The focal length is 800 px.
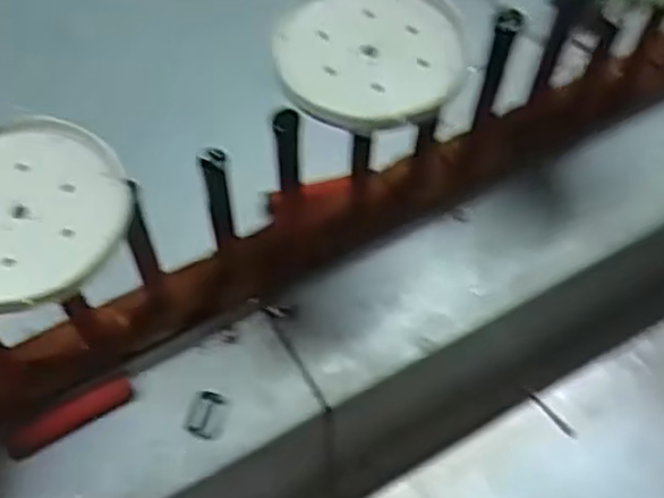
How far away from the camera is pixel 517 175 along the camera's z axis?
2.073 feet

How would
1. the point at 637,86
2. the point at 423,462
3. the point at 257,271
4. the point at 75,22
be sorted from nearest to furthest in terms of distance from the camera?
the point at 257,271 < the point at 637,86 < the point at 423,462 < the point at 75,22

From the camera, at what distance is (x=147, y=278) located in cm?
51.9

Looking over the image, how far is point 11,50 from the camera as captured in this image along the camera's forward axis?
886mm

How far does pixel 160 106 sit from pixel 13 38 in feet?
0.584

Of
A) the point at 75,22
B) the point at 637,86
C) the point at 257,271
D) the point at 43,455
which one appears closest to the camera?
the point at 43,455

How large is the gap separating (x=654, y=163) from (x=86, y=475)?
485 millimetres

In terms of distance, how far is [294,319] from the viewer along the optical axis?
577mm

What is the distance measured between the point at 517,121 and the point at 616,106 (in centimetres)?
8.7

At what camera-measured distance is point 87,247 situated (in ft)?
1.297

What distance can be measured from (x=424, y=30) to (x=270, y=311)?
228 mm

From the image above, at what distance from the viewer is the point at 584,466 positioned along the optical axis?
2.351 feet

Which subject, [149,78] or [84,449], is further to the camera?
[149,78]

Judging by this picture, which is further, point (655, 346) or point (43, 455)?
point (655, 346)

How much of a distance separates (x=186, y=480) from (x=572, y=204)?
356mm

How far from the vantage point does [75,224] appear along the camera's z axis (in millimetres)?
402

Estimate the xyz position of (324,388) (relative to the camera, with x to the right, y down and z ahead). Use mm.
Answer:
(-5, 98, 558)

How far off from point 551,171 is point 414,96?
0.769 ft

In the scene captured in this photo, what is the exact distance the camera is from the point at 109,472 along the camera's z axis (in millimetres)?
521

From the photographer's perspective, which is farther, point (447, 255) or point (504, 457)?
point (504, 457)

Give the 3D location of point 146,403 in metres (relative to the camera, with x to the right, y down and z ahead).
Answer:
(-0.127, 0.106, 0.541)

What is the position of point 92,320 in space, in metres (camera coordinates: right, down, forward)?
(-0.161, 0.048, 0.527)

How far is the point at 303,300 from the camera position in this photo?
58.0cm
